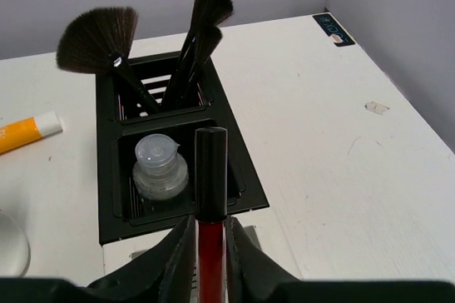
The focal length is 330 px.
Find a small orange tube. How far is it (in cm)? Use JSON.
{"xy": [20, 134], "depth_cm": 40.9}
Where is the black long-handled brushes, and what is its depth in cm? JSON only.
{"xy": [97, 38], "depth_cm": 27.5}
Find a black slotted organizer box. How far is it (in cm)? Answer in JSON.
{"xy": [109, 185], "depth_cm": 21.6}
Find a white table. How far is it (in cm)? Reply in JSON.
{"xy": [332, 151], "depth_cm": 40.4}
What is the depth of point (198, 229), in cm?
13.6
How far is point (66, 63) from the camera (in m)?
0.27
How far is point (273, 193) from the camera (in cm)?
36.8
